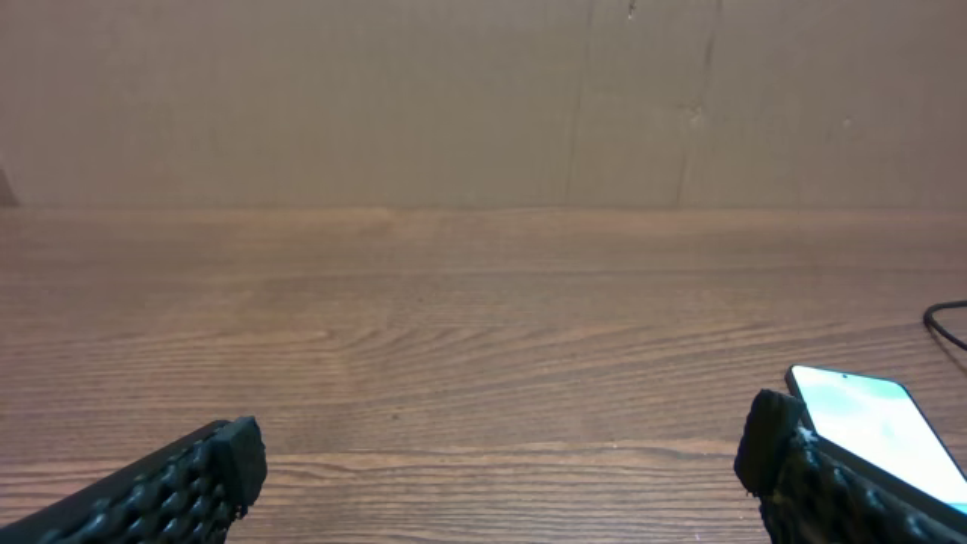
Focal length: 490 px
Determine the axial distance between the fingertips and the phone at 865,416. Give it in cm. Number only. 17.6
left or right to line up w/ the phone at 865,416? right
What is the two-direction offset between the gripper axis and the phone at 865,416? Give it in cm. 25.1 right and 15.3 down
